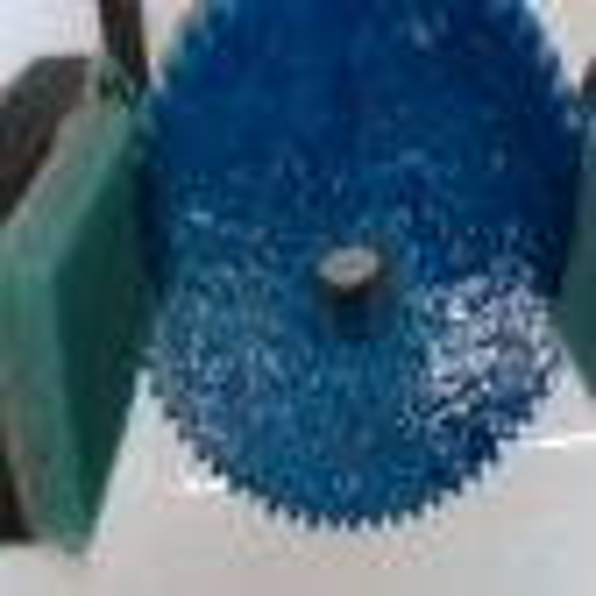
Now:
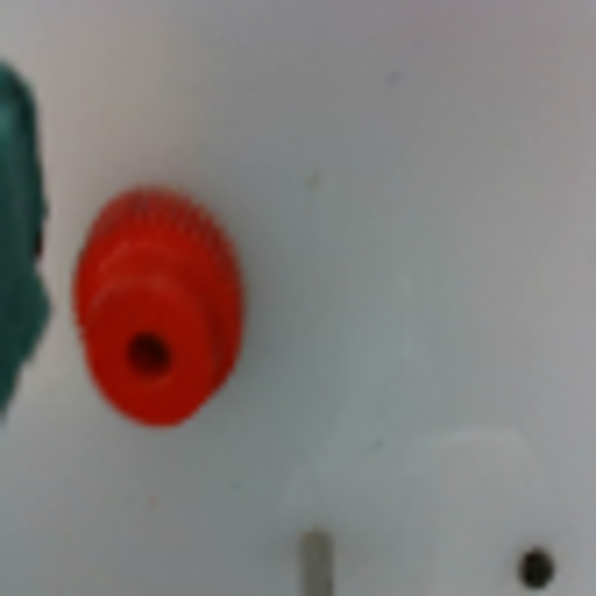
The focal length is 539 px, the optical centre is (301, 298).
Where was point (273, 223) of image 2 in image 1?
out of view
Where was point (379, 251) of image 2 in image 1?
out of view
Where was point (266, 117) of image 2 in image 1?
out of view
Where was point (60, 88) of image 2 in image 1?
out of view
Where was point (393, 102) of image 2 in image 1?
out of view
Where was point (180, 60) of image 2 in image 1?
out of view
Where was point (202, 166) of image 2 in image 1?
out of view
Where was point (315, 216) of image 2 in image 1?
out of view
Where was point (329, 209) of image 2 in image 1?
out of view
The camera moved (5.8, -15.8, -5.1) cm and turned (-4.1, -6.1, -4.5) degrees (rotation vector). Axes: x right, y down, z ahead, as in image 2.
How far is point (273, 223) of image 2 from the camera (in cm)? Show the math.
In image 1: out of view, so can't triangulate
Depth by eye ≈ 26.5 cm
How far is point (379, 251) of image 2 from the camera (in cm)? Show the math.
In image 1: out of view, so can't triangulate
Depth by eye ≈ 26.7 cm
